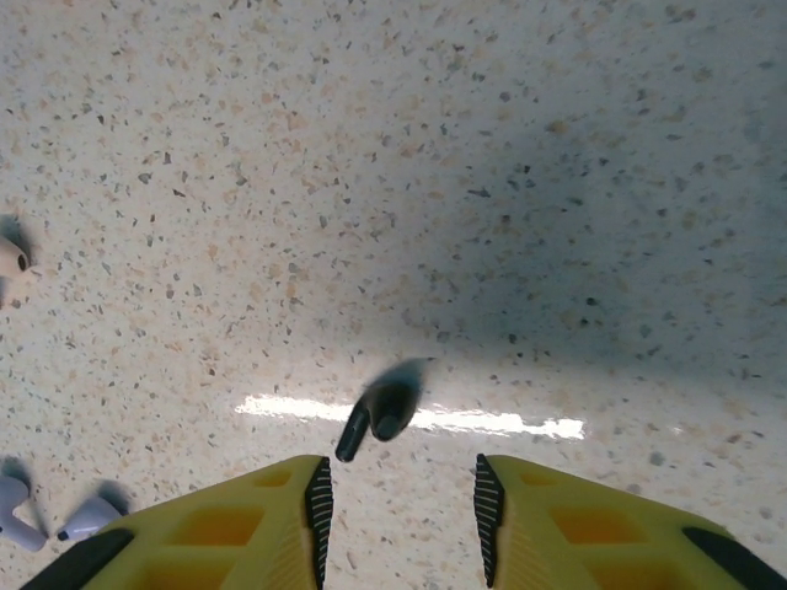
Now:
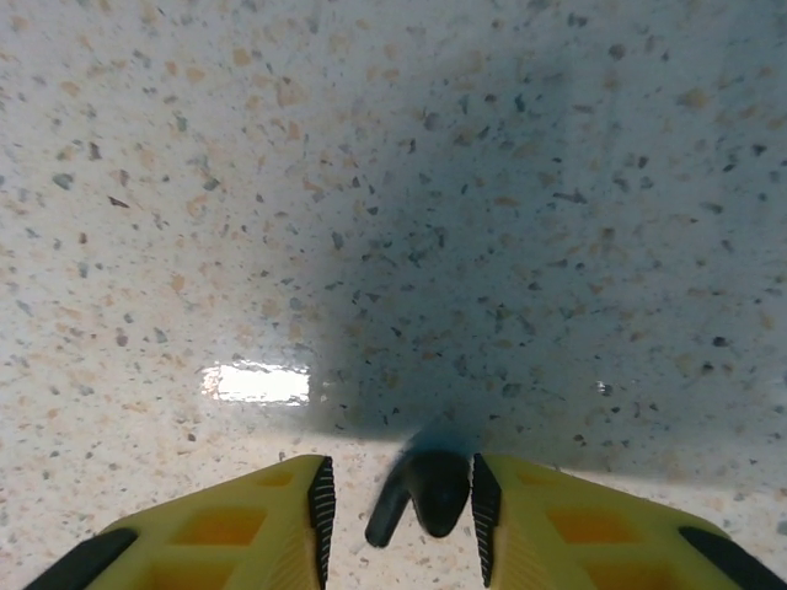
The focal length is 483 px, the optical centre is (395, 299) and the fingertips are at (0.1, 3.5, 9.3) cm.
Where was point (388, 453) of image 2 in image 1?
[354, 387]
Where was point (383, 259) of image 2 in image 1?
[353, 236]
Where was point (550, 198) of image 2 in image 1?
[465, 193]
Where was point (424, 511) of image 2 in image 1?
[374, 424]
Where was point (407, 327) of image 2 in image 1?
[369, 286]
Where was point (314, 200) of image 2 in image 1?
[308, 193]
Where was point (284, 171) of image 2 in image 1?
[290, 173]
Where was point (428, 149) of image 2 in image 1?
[384, 159]
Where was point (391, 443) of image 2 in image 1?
[356, 378]
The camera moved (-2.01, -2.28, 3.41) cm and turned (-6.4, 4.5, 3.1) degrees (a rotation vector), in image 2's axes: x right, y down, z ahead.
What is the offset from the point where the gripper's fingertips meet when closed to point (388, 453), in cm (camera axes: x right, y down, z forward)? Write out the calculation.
In image 1: (354, 387)
Lens distortion: small
Corrected for the turn = (354, 387) rotated by (6.4, -4.5, -3.1) degrees = (320, 336)
Disparity in y = 336 - 453 = -117 px
Pixels from centre = 336 - 299 = 37 px
Depth = (focal length * move down - pixels from centre * move ahead) / disparity = (483 * (-2.28) - 37 * 3.41) / (-117) = (-1101.24 - 126.17) / (-117) = -1227.41 / (-117) = 10.5 cm
Right of the camera = (x - centre x) * depth / focal length = (388 - 395) * 10.5 / 483 = -0.2 cm
Down from the camera = (y - centre y) * depth / focal length = (453 - 299) * 10.5 / 483 = 3.3 cm
From the fingertips = (right, down, depth) - fingertips = (-0.2, 3.3, 10.5) - (0.1, 3.5, 9.3) = (-0.3, -0.2, 1.2) cm
Would the fingertips close on that exact spot? maybe
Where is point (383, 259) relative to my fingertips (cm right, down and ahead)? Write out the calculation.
In image 1: (353, 236)
Lens distortion: small
Corrected for the turn = (353, 236) rotated by (6.4, -4.5, -3.1) degrees = (308, 183)
Disparity in y = 183 - 259 = -76 px
Pixels from centre = 183 - 299 = -116 px
Depth = (focal length * move down - pixels from centre * move ahead) / disparity = (483 * (-2.28) - (-116) * 3.41) / (-76) = (-1101.24 - (-395.56)) / (-76) = -705.68 / (-76) = 9.3 cm
Right of the camera = (x - centre x) * depth / focal length = (383 - 395) * 9.3 / 483 = -0.2 cm
Down from the camera = (y - centre y) * depth / focal length = (259 - 299) * 9.3 / 483 = -0.8 cm
From the fingertips = (right, down, depth) - fingertips = (-0.2, -0.8, 9.3) - (0.1, 3.5, 9.3) = (-0.3, -4.3, 0.0) cm
Would the fingertips close on that exact spot? no
